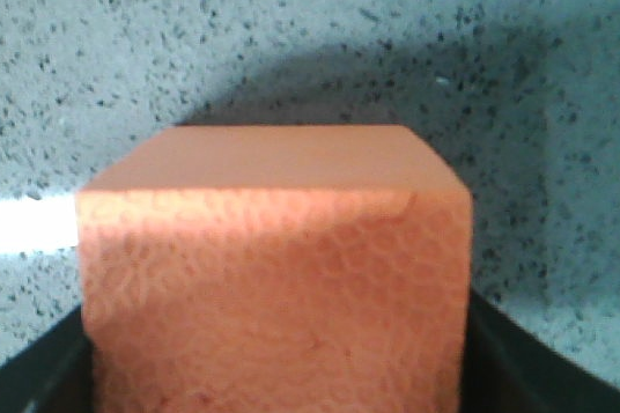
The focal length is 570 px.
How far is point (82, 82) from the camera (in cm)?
14.8
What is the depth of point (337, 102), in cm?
14.5
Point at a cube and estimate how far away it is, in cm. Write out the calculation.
Position in the image: (273, 281)
Opposite edges: (81, 284), (469, 284)
Size in the image = 469 − 81 = 388 px
Physical size ≈ 5.8 cm
Depth = focal length × physical size ÷ size in the image = 570 × 5.8 ÷ 388 = 8.5 cm
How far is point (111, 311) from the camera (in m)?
0.087
